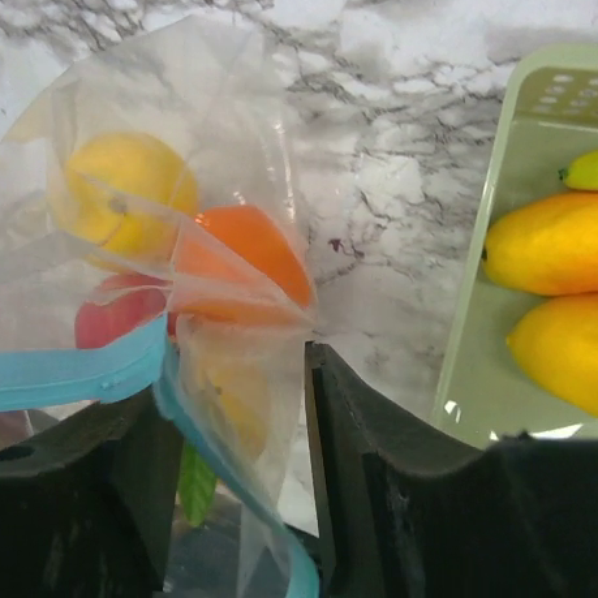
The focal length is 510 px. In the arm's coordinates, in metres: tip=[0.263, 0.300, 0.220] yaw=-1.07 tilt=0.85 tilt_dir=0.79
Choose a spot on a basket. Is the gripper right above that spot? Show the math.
Basket: at (577, 99)
Spot straight below the gripper: (361, 296)
Error right in the image ≈ 0.117 m
Error up in the image ≈ 0.104 m
Image right, in the arm's axes = (cos(yaw), sin(yaw)) = (cos(-1.07), sin(-1.07)) = (0.480, -0.877)
Image up, in the arm's axes = (-sin(yaw), cos(yaw)) = (0.877, 0.480)
Move = error right × image right + error up × image up = 0.117 × (0.480, -0.877) + 0.104 × (0.877, 0.480) = (0.147, -0.053) m
New position = tip + move = (0.263, 0.300) + (0.147, -0.053) = (0.410, 0.247) m
Distance to move = √(0.147² + (-0.053)²) = 0.156 m
Lined up (within 0.02 m)? 0.156 ≥ 0.02, so no
